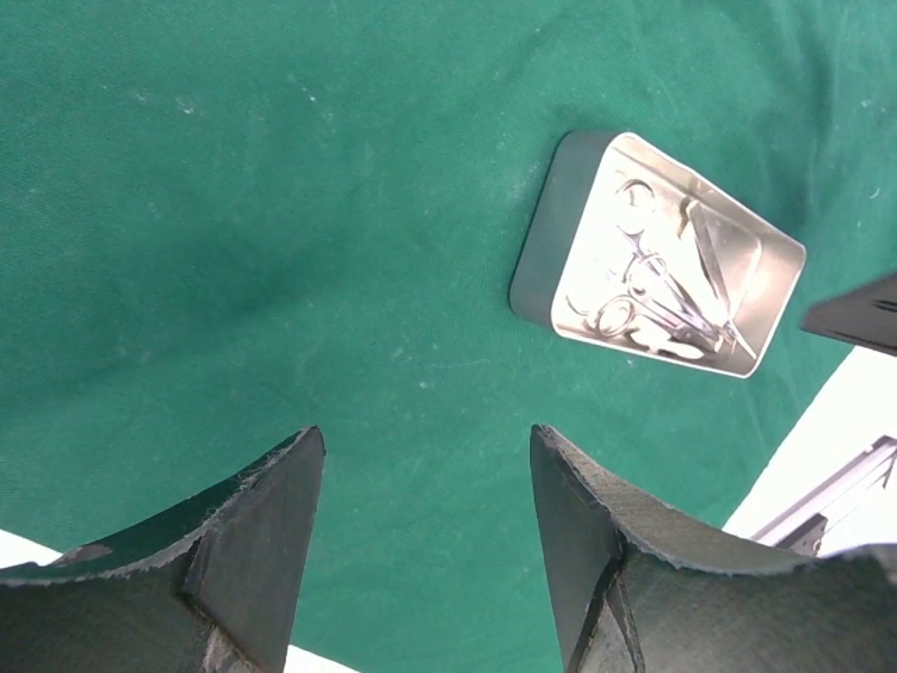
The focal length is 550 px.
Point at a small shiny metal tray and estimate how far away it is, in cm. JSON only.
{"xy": [723, 258], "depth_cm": 32.3}
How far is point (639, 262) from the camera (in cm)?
28.2
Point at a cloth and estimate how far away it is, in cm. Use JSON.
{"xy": [269, 202], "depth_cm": 17.5}
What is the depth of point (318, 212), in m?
0.185
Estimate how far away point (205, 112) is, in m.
0.157
